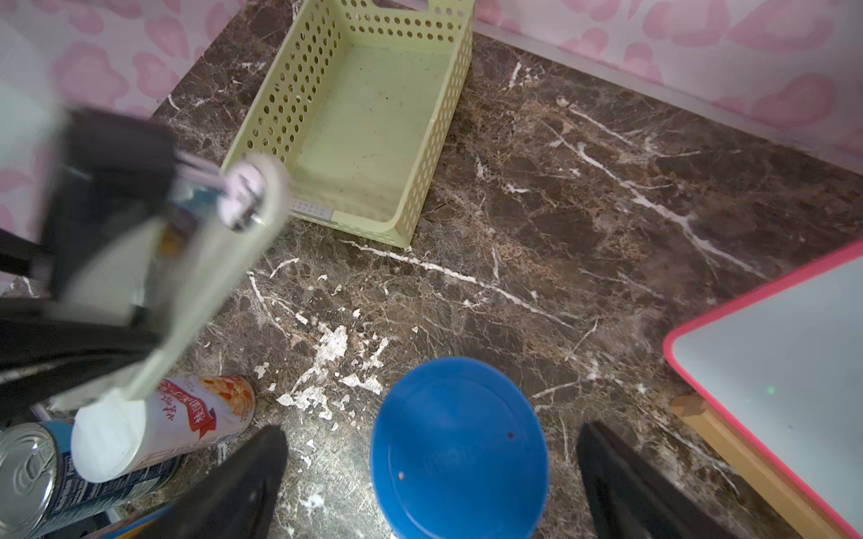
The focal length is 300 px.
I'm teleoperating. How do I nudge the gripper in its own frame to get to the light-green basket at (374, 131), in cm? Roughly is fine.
8 centimeters left; 6 centimeters up; 38 centimeters forward
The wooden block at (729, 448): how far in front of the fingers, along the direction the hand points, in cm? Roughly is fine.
approx. 8 centimeters
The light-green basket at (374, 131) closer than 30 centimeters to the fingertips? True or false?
false
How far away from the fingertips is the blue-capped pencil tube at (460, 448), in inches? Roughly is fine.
approx. 1 inch
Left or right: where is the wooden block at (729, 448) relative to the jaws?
right
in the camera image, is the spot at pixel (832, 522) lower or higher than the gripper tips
lower
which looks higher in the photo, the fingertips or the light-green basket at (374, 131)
the light-green basket at (374, 131)
